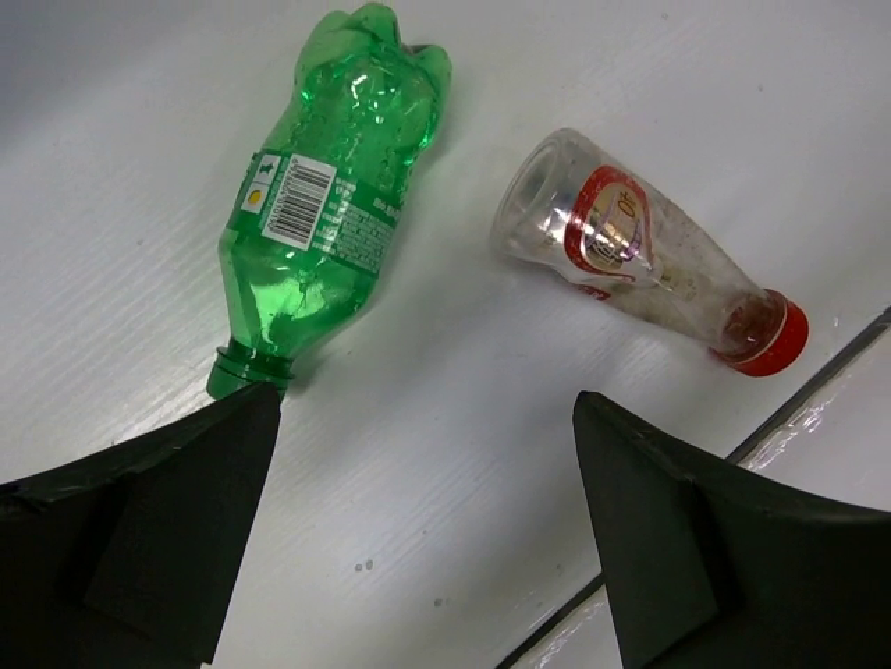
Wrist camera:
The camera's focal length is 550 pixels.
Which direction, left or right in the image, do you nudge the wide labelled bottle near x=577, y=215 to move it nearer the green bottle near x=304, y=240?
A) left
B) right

A

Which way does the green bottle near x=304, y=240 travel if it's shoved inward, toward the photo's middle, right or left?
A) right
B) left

A

